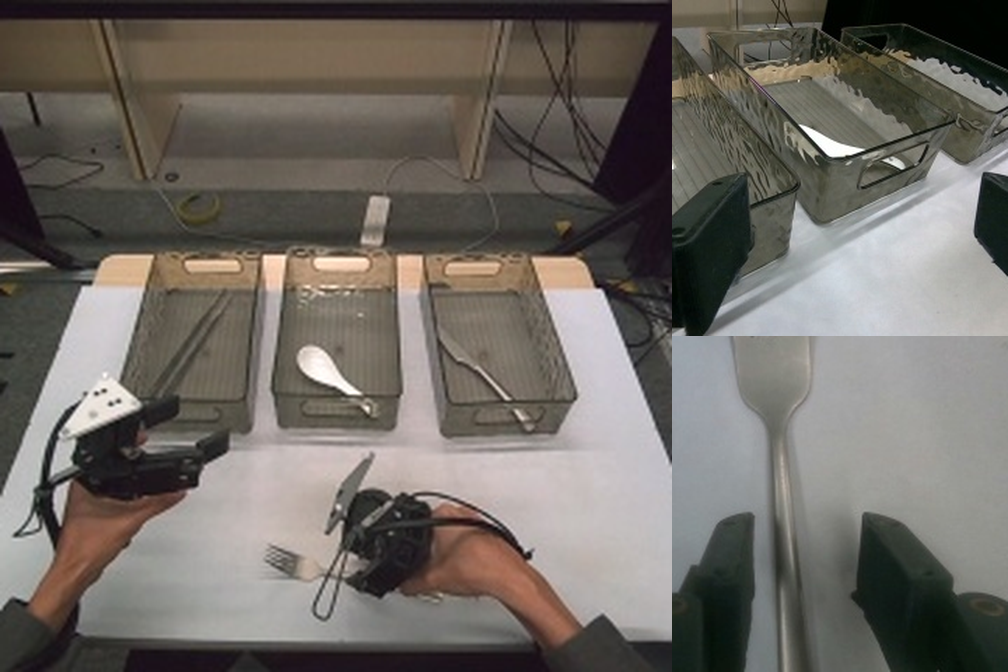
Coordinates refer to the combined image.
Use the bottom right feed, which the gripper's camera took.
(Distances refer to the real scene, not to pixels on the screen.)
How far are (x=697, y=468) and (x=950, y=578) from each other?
0.08 m

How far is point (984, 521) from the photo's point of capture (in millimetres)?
127

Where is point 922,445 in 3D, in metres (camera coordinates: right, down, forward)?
(0.025, -0.018, 0.126)

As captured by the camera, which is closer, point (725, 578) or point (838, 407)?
point (725, 578)

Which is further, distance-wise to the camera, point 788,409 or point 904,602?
point 788,409

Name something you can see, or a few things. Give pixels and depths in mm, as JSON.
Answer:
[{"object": "fork", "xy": [780, 482], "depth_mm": 120}]

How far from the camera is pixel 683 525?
0.12m

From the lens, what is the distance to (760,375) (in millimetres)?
121

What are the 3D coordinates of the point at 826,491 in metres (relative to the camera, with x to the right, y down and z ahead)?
(-0.005, -0.004, 0.122)

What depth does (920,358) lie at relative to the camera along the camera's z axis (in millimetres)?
127

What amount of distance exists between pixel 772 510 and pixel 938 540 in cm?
5.2

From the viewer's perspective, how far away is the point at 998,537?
127mm

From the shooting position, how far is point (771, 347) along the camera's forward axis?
12.1cm

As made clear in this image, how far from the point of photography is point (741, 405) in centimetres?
12.0

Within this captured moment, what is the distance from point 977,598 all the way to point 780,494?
6.7cm

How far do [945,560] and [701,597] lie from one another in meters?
0.08

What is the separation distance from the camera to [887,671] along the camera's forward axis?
0.398 ft
